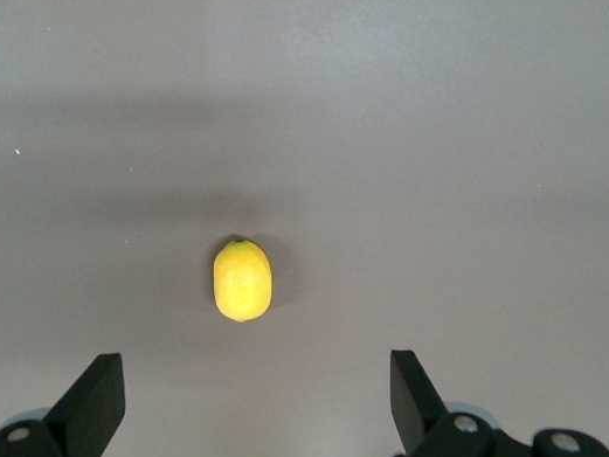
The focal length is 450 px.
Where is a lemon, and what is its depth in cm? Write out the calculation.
Pixel: (243, 281)
Edge pixels: (243, 239), (243, 320)
Size in the image = 320 − 239 = 81 px
Physical size ≈ 8.5 cm
Distance from the camera = focal length × physical size / size in the image = 450 × 8.5 / 81 = 47.2 cm
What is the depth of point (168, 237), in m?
0.501
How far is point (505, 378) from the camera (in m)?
0.558
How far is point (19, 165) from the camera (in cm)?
47.7
